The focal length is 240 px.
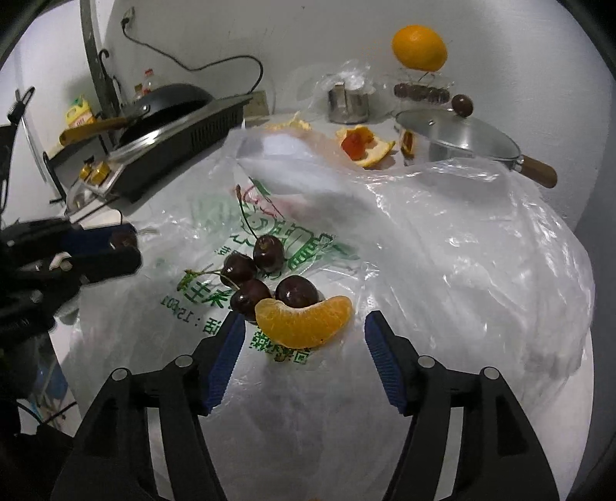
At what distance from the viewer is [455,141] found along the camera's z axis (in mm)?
200

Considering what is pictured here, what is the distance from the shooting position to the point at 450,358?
0.116 m

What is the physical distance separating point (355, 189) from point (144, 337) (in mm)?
203

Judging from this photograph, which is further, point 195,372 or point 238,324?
point 238,324

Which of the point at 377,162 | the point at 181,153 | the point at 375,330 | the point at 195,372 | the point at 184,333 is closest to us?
the point at 195,372

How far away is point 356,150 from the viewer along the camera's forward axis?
282 mm

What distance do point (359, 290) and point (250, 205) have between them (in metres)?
0.119

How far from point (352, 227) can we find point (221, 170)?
0.116 meters

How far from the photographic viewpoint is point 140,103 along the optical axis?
0.395m

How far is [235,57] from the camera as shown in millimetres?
465

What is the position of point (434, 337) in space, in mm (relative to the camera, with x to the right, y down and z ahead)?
(83, 54, 128)

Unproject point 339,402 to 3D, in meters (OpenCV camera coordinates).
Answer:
(0.020, 0.087, 0.116)

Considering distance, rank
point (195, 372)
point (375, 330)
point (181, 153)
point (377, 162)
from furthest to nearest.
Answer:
point (181, 153)
point (377, 162)
point (375, 330)
point (195, 372)

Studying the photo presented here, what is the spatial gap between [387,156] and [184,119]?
36.9cm

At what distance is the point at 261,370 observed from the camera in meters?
0.136

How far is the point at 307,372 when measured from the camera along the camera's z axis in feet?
0.433

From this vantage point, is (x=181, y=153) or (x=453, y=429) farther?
(x=181, y=153)

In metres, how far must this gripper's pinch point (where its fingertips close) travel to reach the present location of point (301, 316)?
0.006

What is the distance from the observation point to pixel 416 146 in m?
0.236

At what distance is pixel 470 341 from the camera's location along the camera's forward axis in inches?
4.70

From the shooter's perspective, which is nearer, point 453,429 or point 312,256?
point 453,429

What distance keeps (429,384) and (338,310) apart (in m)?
0.076

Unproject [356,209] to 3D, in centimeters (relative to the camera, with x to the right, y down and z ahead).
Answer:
(3.6, -2.9, 15.9)

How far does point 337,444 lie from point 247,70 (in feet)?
2.460

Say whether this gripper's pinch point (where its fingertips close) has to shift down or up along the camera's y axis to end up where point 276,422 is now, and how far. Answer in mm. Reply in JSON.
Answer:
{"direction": "down", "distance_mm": 62}

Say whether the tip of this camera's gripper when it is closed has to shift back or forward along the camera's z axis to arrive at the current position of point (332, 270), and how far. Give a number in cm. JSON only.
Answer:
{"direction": "forward", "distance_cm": 5.1}

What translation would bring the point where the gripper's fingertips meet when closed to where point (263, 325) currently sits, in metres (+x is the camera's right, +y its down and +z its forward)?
(-0.026, 0.007, 0.007)
